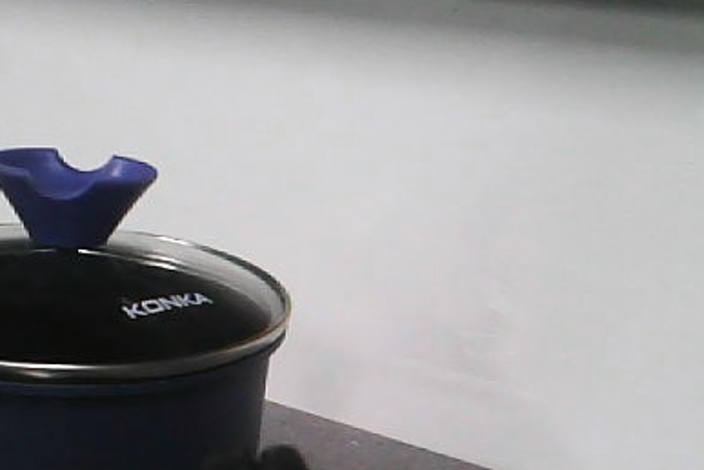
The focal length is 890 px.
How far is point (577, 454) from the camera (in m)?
0.528
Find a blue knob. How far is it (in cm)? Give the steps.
Position in the image: (68, 206)
Endpoints: (60, 246), (70, 167)
Span in pixels = √((70 − 60)² + (246 − 167)²) = 80 px
Real span ≈ 3.0 cm
Distance = focal length × real span / span in pixels = 890 × 3.0 / 80 = 33.4 cm
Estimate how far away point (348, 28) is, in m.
0.528
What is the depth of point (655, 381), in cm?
50.0
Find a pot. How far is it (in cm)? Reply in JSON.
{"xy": [15, 421], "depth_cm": 26.6}
